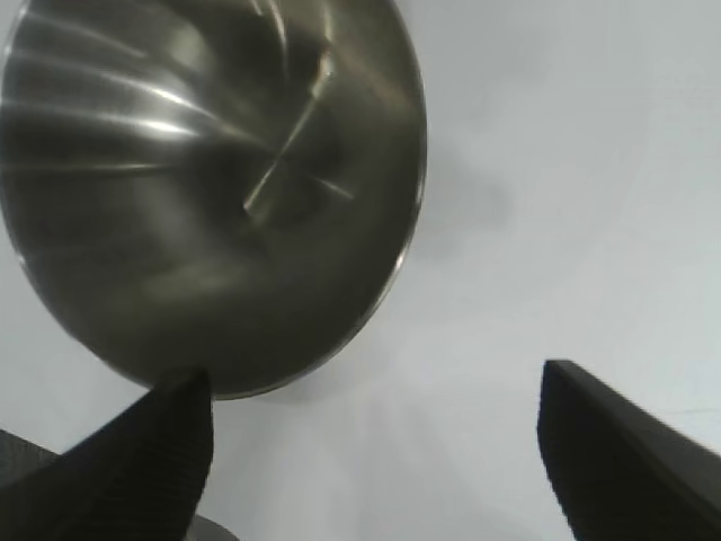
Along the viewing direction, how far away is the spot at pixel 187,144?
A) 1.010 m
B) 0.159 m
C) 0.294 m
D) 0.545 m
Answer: C) 0.294 m
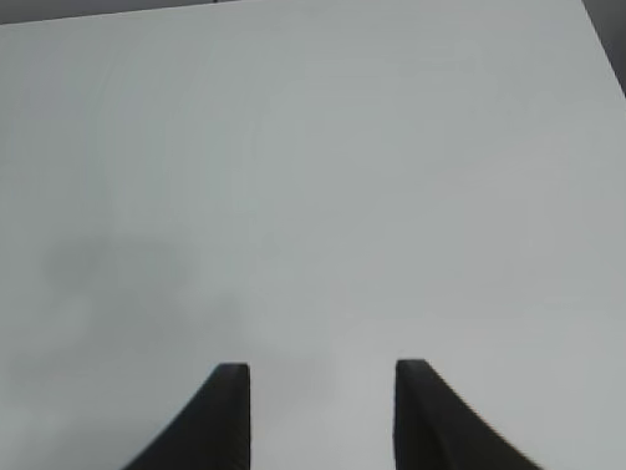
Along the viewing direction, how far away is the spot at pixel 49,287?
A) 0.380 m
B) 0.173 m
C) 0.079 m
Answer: A) 0.380 m
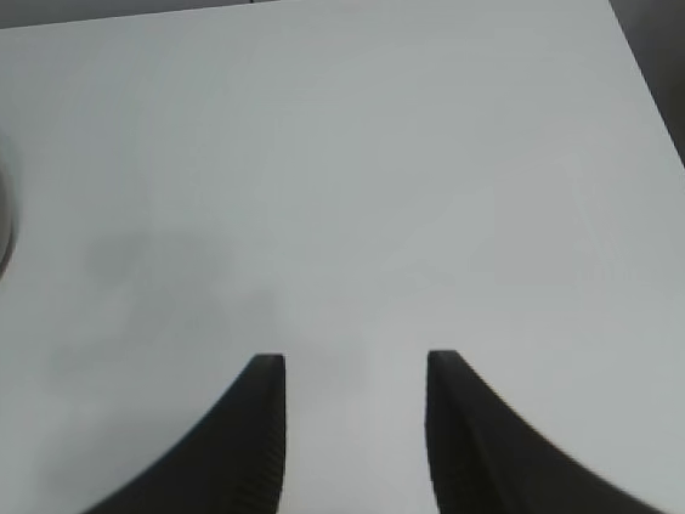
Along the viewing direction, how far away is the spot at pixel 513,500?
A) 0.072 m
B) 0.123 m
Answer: A) 0.072 m
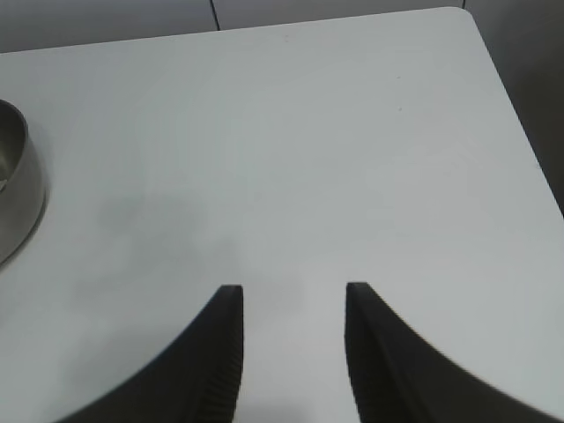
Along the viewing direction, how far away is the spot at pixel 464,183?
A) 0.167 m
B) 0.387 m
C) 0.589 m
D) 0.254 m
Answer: B) 0.387 m
